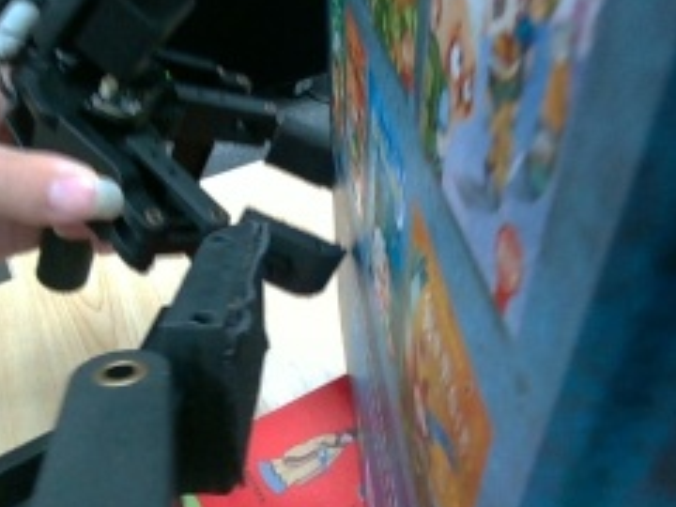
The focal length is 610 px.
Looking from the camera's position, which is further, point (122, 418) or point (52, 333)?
point (52, 333)

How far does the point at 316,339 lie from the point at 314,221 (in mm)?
109

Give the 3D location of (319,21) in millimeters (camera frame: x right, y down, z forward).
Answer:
(-50, -620, 1605)

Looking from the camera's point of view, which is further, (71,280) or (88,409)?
(71,280)

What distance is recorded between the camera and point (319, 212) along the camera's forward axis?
0.449 metres

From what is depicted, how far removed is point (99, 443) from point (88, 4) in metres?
0.169

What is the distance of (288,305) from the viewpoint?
1.250ft

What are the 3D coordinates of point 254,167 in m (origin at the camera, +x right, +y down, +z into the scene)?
(-0.068, -0.070, 0.494)

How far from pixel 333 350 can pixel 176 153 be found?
0.152 metres

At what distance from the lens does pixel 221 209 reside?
207 mm

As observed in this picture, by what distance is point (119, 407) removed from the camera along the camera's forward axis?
0.066m

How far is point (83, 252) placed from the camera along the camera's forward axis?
27.0 centimetres

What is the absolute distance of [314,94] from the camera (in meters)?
1.786

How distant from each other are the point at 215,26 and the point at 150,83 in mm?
1334

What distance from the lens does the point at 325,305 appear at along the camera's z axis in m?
0.381

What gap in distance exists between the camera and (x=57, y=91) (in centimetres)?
19.9

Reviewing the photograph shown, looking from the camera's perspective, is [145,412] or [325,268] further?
[325,268]

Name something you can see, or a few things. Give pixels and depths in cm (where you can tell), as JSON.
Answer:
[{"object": "red book", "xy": [285, 497], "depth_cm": 25.5}, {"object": "cover", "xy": [564, 243]}]
